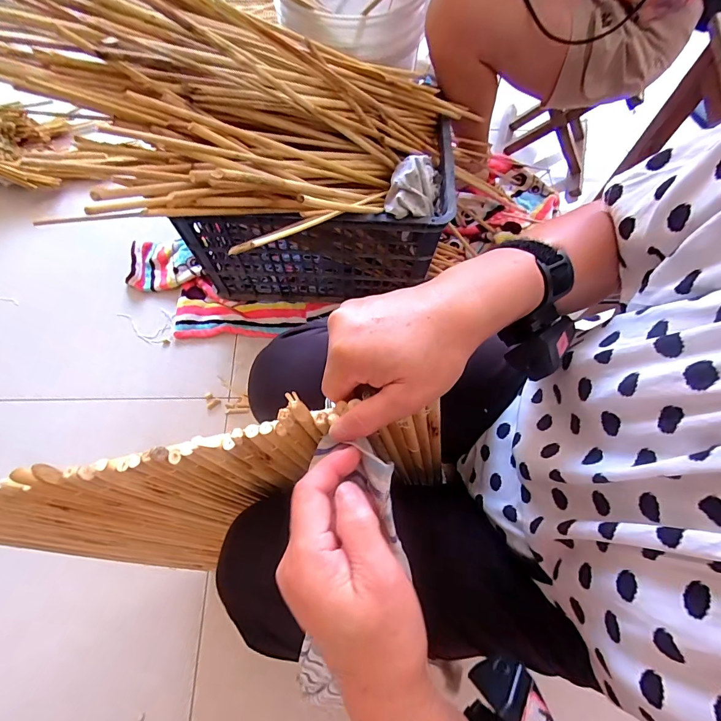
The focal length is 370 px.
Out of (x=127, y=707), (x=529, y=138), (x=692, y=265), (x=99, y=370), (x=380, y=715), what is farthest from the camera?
(x=529, y=138)

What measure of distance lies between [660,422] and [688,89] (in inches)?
30.30

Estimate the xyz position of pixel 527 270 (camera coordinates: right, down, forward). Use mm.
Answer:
(112, -60, 251)

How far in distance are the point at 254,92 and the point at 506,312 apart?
0.449 meters

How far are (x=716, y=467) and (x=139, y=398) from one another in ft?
2.840

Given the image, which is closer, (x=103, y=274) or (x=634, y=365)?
(x=634, y=365)

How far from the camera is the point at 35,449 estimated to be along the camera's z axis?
0.733 metres

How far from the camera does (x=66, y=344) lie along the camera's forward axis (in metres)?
0.811

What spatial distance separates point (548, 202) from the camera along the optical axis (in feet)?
3.092

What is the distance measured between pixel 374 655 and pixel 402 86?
739mm

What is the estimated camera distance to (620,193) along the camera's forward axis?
289 mm

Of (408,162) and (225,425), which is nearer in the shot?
(408,162)

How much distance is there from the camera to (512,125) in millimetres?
1020

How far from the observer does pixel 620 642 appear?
0.228 metres

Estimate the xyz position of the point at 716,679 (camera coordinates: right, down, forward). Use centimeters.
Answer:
(16.9, 15.1, 17.8)

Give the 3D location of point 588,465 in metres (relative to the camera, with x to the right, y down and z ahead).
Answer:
(0.157, 0.072, 0.257)

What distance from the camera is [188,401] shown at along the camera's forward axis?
77.4 cm

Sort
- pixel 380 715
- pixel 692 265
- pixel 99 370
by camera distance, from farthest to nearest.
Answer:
1. pixel 99 370
2. pixel 692 265
3. pixel 380 715

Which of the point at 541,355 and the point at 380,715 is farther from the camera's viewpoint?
the point at 541,355

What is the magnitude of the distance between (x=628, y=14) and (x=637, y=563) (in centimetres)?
83.3

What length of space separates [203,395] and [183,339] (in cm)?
13.9

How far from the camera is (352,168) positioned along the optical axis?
596 mm

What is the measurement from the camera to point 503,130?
3.418 feet
